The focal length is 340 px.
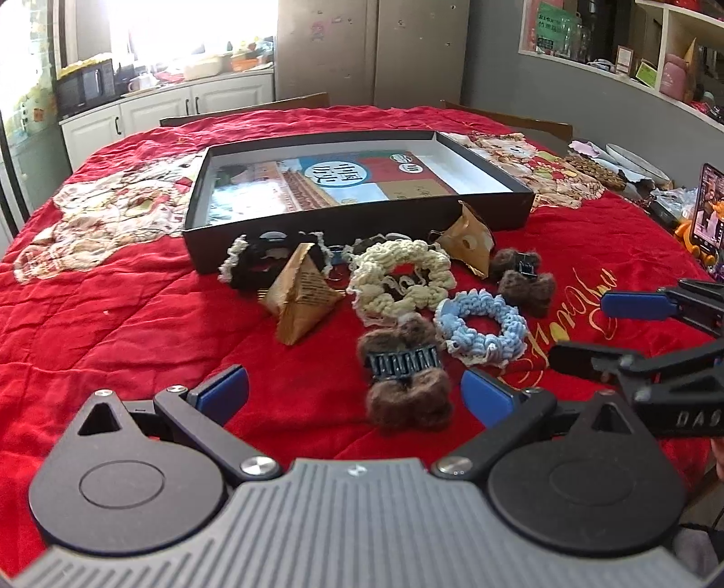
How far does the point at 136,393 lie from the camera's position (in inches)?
6.39

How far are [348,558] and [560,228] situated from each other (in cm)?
38.6

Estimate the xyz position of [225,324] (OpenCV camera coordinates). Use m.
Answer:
(-0.087, 0.024, 0.207)

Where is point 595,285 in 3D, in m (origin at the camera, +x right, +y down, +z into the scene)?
(0.217, -0.002, 0.253)

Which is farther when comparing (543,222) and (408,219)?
(543,222)

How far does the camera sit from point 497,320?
21.5 centimetres

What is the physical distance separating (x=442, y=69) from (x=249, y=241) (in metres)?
1.62

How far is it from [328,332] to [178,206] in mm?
254

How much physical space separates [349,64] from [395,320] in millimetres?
1490

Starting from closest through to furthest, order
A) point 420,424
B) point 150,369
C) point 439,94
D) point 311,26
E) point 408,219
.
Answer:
point 420,424 < point 150,369 < point 408,219 < point 311,26 < point 439,94

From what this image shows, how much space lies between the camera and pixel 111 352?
7.11 inches

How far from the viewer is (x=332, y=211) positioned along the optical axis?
0.807 feet

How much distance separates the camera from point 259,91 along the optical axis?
1554 millimetres

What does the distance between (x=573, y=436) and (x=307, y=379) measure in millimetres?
141

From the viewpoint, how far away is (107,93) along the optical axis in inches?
49.71

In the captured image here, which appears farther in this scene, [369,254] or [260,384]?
[369,254]

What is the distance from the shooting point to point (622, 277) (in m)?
0.26

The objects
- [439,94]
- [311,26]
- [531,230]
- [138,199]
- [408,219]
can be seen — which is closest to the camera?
[408,219]

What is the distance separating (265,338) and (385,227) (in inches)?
5.16

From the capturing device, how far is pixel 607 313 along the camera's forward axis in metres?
0.19

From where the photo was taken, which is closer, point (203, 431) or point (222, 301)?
point (203, 431)

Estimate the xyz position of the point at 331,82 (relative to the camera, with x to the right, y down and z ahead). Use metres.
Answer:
(-0.124, -0.924, 1.320)

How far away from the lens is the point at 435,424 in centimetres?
15.5
